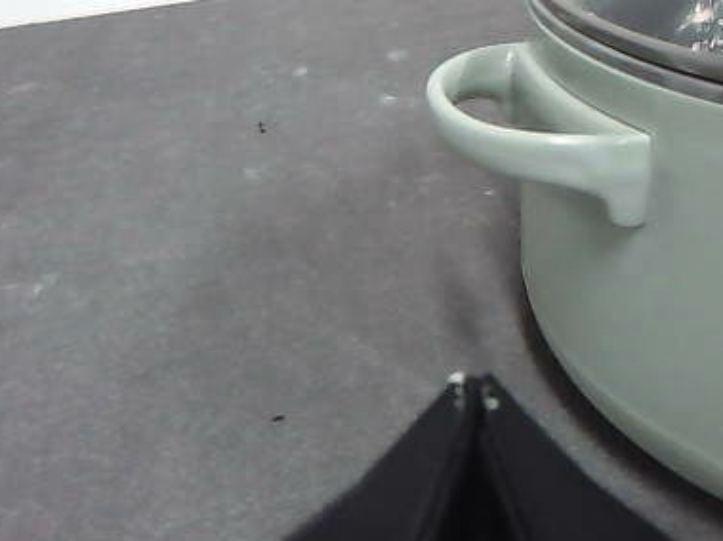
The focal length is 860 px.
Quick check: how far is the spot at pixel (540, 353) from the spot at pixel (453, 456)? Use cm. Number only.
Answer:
22.6
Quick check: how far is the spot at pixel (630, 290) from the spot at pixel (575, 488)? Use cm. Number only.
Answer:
13.9
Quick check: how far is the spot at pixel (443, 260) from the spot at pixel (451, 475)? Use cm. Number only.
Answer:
28.2
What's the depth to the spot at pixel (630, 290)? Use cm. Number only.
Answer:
22.2
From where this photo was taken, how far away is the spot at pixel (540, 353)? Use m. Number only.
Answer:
0.320
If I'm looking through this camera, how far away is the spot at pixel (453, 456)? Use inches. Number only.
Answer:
4.0
